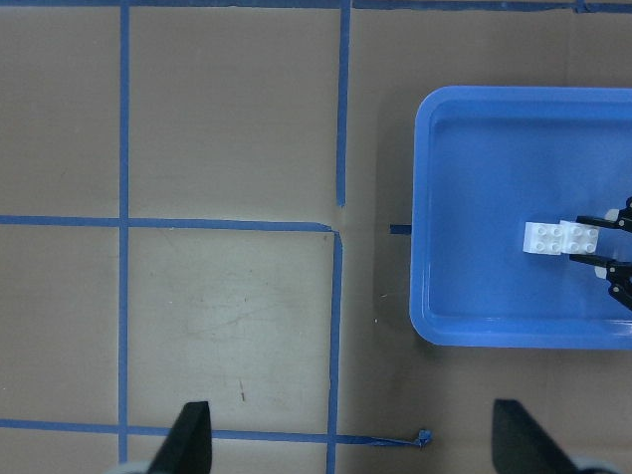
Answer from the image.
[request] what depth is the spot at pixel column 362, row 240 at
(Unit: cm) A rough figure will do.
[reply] 51 cm.
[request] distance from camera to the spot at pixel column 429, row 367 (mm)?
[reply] 514 mm.
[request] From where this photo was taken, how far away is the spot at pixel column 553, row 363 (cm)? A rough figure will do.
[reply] About 51 cm from the camera.
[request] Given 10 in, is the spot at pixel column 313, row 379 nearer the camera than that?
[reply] nope
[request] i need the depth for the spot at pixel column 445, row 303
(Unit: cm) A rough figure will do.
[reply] I'd say 51 cm.
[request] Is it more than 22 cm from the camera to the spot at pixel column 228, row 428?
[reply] yep
